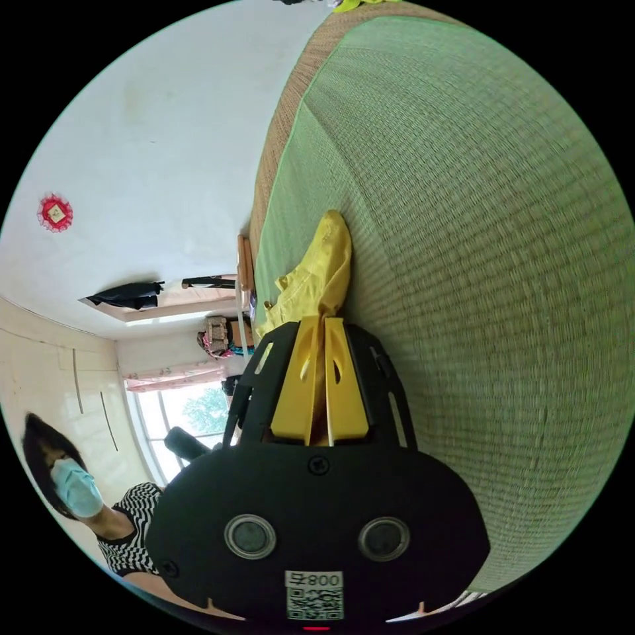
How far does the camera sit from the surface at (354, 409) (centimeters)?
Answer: 6.8 centimeters
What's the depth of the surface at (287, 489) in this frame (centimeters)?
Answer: 3.8 centimeters
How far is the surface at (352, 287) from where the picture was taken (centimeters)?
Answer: 17.4 centimeters
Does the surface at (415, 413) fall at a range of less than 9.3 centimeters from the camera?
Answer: no
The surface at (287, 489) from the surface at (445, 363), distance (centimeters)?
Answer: 10.4 centimeters
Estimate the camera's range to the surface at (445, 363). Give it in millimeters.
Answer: 97 millimeters
